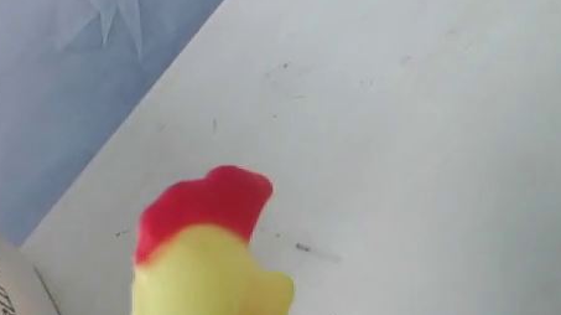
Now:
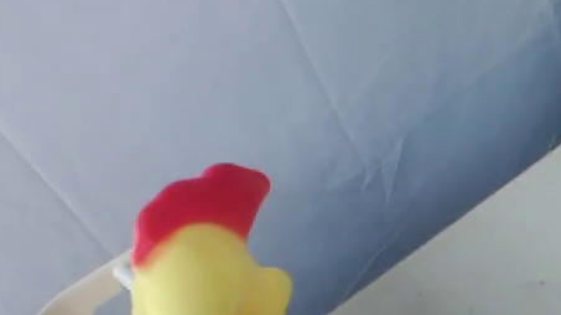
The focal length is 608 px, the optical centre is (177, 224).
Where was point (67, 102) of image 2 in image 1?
out of view
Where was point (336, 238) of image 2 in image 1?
[94, 110]
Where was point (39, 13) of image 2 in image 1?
out of view
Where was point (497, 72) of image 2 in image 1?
out of view
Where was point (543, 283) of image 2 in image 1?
[284, 66]
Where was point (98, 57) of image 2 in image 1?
out of view
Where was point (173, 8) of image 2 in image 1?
out of view
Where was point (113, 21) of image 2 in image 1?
out of view
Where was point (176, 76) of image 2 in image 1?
out of view
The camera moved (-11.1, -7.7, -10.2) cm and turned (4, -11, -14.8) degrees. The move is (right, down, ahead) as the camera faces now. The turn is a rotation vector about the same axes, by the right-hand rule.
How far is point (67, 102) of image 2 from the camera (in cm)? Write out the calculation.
Same point in image 1: out of view, so can't triangulate
Estimated depth ~ 49.3 cm
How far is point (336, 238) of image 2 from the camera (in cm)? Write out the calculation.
Same point in image 1: (94, 110)
Lens distortion: small
Corrected for the turn = (94, 110) rotated by (-4, 11, 14.8) degrees = (236, 151)
Shift in x = 236 - 336 = -100 px
Pixels from centre = 236 - 177 = 59 px
Depth = (focal length * move right - pixels from centre * move ahead) / shift = (608 * (-11.1) - 59 * (-10.2)) / (-100) = (-6748.8 - (-601.8)) / (-100) = -6147 / (-100) = 61.5 cm
